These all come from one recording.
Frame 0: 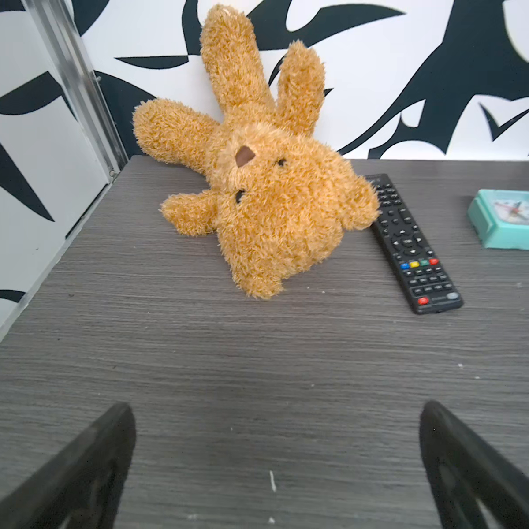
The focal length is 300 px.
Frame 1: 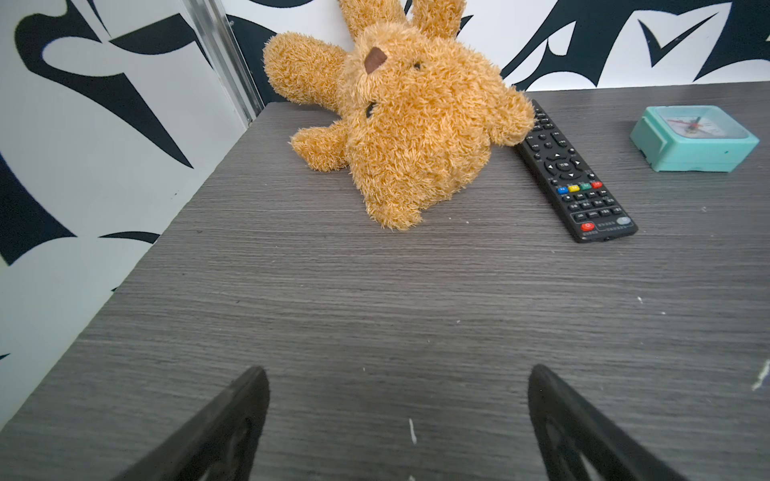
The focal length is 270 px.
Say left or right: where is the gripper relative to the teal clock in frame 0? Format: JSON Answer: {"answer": "left"}
